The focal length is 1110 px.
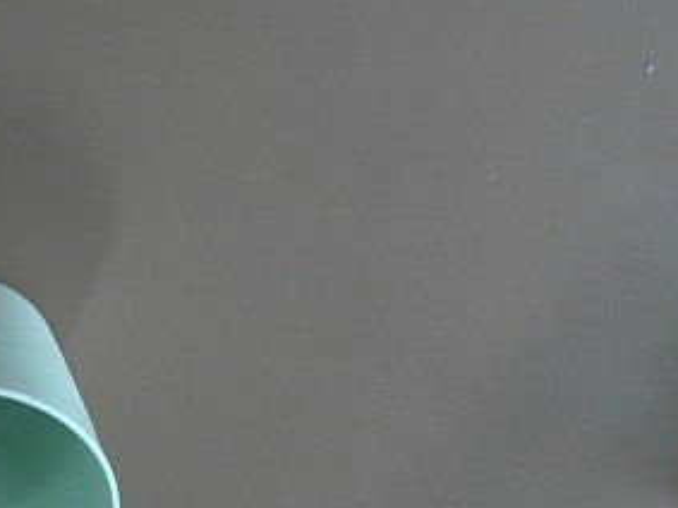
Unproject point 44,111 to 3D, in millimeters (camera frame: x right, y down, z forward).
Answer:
(-81, -39, 299)

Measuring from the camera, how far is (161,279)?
1.083 ft

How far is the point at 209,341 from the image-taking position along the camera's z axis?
0.344 m

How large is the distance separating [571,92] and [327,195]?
0.263ft

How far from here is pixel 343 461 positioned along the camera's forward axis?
378 millimetres

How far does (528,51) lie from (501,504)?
0.166 m

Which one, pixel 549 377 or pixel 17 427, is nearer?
pixel 17 427

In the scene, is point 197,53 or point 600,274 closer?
point 197,53

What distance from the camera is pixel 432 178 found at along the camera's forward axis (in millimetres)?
343

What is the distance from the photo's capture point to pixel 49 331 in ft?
1.007

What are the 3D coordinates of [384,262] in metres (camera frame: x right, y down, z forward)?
(0.014, 0.003, 0.350)

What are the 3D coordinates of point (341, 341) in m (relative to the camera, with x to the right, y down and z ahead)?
(0.001, 0.028, 0.357)

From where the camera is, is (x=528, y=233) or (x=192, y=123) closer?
(x=192, y=123)

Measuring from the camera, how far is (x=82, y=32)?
294 millimetres

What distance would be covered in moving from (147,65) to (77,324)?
8.2 centimetres

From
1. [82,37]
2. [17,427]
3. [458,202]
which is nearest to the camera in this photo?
[82,37]

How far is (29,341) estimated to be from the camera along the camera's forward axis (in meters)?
0.281

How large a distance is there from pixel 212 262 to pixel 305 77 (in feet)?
0.203

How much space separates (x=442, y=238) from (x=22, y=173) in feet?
0.429

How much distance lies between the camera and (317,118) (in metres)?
0.324

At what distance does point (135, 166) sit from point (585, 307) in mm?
161

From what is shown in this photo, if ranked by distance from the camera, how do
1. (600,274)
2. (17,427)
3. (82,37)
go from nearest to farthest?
(82,37)
(17,427)
(600,274)

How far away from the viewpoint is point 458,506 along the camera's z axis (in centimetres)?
40.0
